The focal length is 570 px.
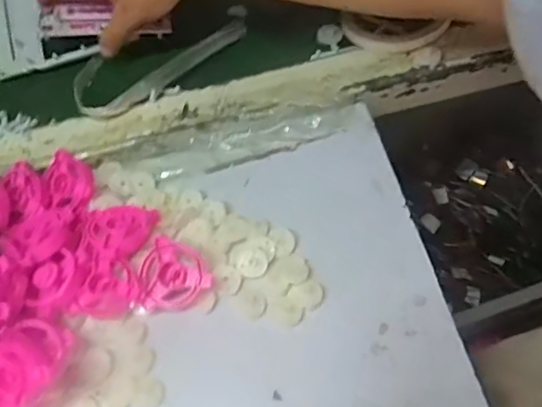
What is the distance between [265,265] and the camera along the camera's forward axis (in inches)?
16.75

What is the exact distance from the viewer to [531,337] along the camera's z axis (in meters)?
0.502

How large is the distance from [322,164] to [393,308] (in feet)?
0.438

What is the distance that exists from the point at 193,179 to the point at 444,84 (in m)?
0.237

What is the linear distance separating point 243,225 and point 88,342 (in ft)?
0.469

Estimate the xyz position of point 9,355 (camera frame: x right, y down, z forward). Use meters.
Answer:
(-0.169, 0.098, 0.368)

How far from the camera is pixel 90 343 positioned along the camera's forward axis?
1.361 feet

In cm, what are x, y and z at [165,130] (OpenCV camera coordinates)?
(-9.1, -6.2, 48.6)

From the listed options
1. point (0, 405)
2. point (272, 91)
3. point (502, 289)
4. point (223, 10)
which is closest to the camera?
point (0, 405)

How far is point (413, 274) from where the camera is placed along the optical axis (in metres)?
0.418

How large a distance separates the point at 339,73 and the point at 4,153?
299 millimetres

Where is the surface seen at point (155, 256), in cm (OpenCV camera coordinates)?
(-8.5, 3.9, 41.7)

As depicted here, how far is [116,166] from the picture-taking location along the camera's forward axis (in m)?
0.482

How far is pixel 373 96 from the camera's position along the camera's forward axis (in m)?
0.503

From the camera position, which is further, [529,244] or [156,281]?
[529,244]

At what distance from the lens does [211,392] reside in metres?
0.396

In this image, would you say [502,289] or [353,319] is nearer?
[353,319]

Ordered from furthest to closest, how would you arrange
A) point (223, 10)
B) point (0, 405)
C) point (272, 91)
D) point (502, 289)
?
point (502, 289)
point (223, 10)
point (272, 91)
point (0, 405)

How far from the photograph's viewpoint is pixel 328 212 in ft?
1.488

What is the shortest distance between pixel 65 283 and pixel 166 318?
7.8 centimetres

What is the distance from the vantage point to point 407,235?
1.423 ft

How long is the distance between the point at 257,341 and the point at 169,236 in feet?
0.348
